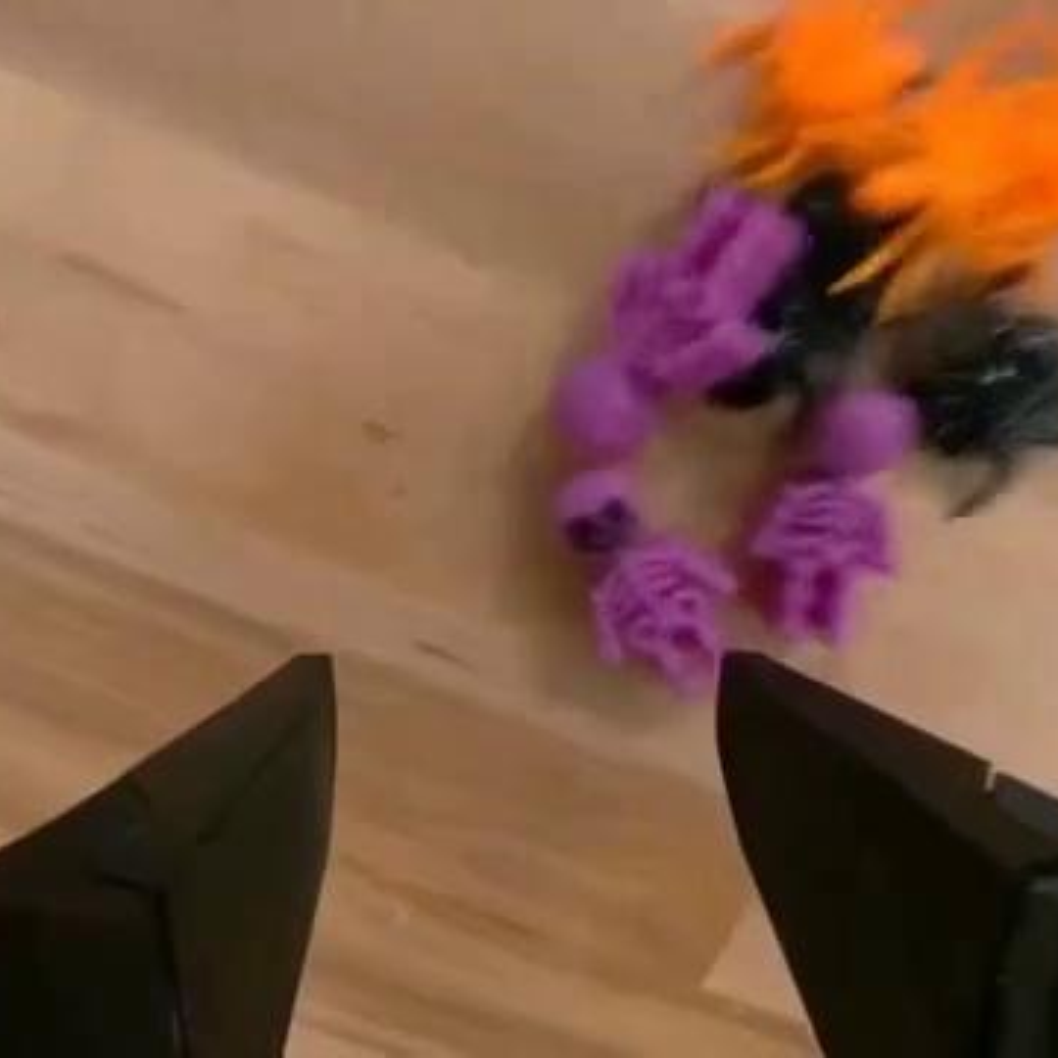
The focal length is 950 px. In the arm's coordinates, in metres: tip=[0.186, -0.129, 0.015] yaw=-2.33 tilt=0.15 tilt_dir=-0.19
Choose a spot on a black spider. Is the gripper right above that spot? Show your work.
Black spider: at (1009, 383)
Where the gripper would land: (539, 611)
Offset right in the picture ≈ 0.060 m
Offset up in the picture ≈ 0.033 m
Picture right, in the arm's axes = (cos(yaw), sin(yaw)) = (cos(-2.33), sin(-2.33)) = (-0.688, -0.725)
Picture up, in the arm's axes = (-sin(yaw), cos(yaw)) = (0.725, -0.688)
Move = offset right * picture right + offset up * picture up = 0.060 * (-0.688, -0.725) + 0.033 * (0.725, -0.688) = (-0.017, -0.066) m
Goal = tip + move = (0.186, -0.129) + (-0.017, -0.066) = (0.169, -0.195) m
Distance to move = sqrt((-0.017)^2 + (-0.066)^2) = 0.068 m
Lined up (within 0.02 m)? 0.068 >= 0.02, so no
